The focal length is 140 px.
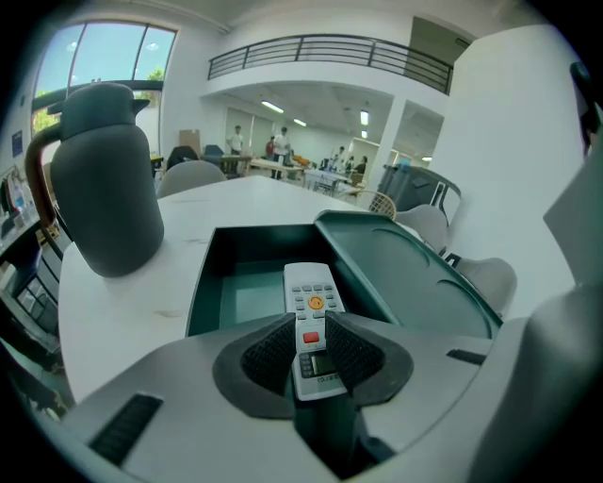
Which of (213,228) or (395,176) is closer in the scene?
(213,228)

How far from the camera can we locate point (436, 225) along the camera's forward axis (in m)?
0.88

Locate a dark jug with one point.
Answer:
[102, 189]

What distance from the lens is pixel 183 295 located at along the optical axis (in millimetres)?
126

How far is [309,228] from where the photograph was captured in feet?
0.61

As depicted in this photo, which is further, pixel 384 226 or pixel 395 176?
pixel 395 176

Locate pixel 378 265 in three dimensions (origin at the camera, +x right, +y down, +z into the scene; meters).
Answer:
(0.071, 0.024, 0.131)

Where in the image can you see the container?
(210, 275)

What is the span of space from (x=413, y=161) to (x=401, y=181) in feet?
20.38

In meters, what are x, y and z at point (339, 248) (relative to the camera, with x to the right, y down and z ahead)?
(0.033, 0.007, 0.138)

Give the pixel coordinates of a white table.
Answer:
(123, 311)

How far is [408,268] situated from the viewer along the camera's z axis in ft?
0.44

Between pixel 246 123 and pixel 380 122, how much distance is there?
5125 millimetres

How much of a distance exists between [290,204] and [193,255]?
0.942 feet

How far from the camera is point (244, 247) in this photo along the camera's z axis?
172mm

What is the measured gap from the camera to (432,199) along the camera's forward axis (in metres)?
0.97

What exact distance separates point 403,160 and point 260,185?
4.330ft

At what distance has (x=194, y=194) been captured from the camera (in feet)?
1.08

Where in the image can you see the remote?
(315,298)

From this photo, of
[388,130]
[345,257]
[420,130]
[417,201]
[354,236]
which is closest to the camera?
[345,257]

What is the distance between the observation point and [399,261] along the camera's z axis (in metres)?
0.14
